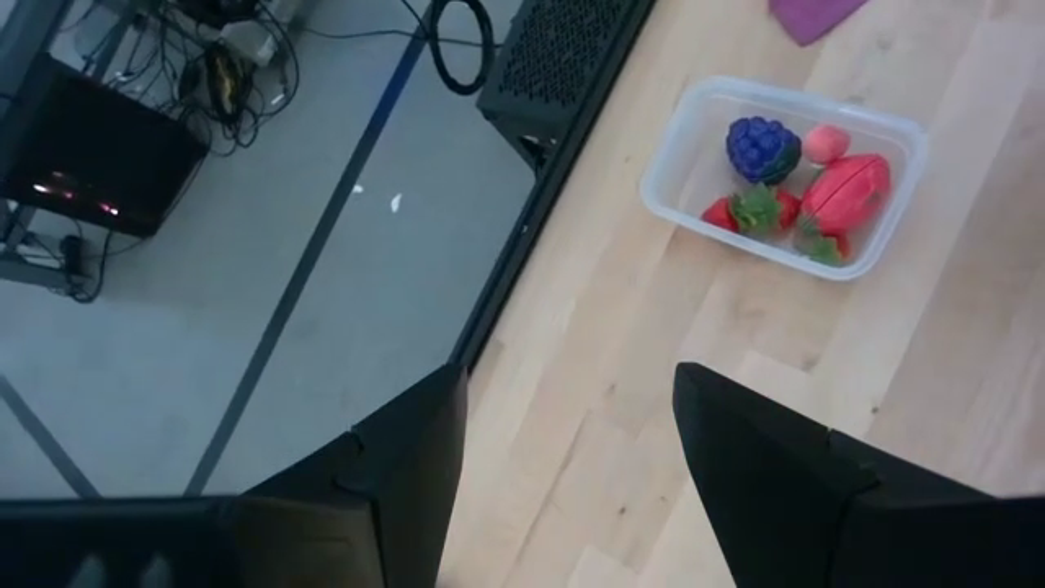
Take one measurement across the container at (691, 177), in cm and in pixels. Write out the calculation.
Real size ≈ 17.4 cm
Edges: (668, 127), (902, 213)
Apparent size = √((902 − 668)² + (213 − 127)²) = 249 px
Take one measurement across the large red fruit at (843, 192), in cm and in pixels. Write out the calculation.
Real size ≈ 5.2 cm
Edges: (840, 158), (847, 231)
Apparent size = √((847 − 840)² + (231 − 158)²) = 73 px
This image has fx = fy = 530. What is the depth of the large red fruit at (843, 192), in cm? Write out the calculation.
Depth = focal length × real size / apparent size = 530 × 5.2 / 73 = 37.8 cm
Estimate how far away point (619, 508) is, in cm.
42.2
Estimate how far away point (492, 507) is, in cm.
46.4
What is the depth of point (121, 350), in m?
2.10
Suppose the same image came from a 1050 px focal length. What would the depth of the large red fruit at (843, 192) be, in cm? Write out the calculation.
Depth = focal length × real size / apparent size = 1050 × 5.2 / 73 = 74.8 cm
